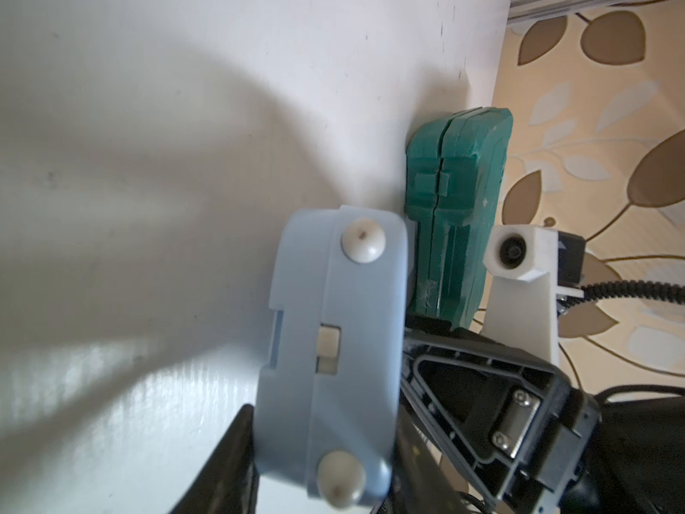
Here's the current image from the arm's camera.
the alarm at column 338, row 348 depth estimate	8 cm
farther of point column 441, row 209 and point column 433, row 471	point column 441, row 209
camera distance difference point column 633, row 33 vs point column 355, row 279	41 cm
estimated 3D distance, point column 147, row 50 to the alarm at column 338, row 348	9 cm
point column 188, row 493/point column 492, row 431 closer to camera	point column 188, row 493
